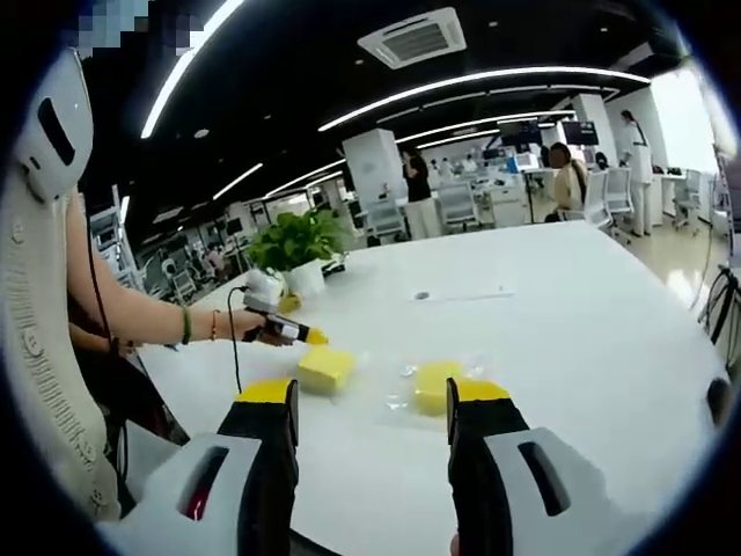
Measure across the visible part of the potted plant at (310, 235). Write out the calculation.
Real span ~ 29.3 cm
Edges: (282, 273), (329, 211)
Span in pixels = sqrt((329 - 282)**2 + (273 - 211)**2) = 78 px
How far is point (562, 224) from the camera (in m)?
0.837
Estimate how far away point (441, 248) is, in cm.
99.7
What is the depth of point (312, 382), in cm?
41.0
